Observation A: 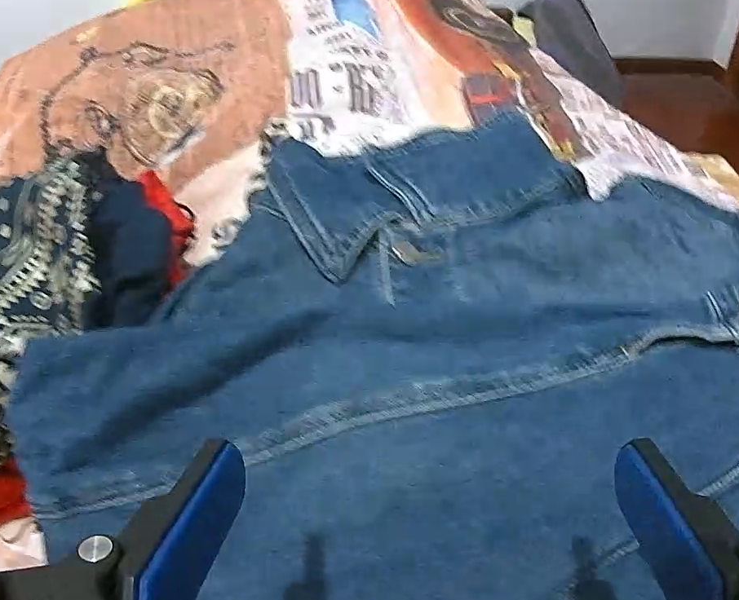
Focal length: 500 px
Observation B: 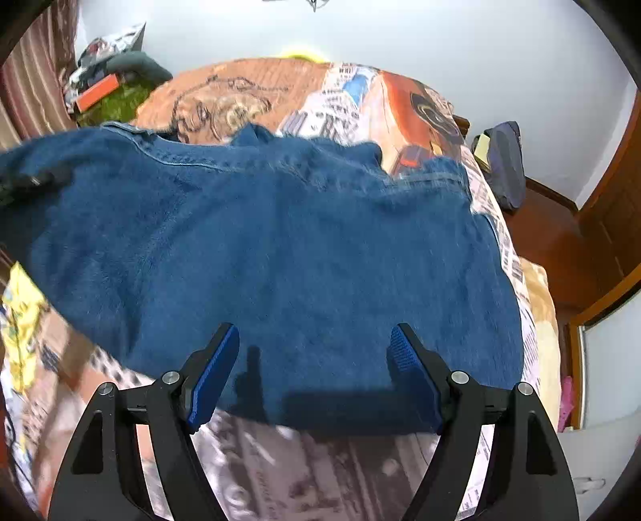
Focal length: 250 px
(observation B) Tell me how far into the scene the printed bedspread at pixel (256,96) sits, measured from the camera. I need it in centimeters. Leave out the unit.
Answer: 43.3
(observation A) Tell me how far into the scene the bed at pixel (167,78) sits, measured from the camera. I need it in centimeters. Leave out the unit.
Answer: 50.8
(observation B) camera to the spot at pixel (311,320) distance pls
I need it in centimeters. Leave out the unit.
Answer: 15.4
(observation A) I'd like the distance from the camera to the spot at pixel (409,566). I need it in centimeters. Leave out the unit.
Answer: 16.6
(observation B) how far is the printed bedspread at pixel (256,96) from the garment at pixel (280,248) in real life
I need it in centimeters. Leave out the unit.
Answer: 44.6
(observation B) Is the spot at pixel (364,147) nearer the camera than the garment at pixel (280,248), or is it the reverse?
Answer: garment at pixel (280,248)
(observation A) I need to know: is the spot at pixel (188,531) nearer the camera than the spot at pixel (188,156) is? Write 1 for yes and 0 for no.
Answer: 1
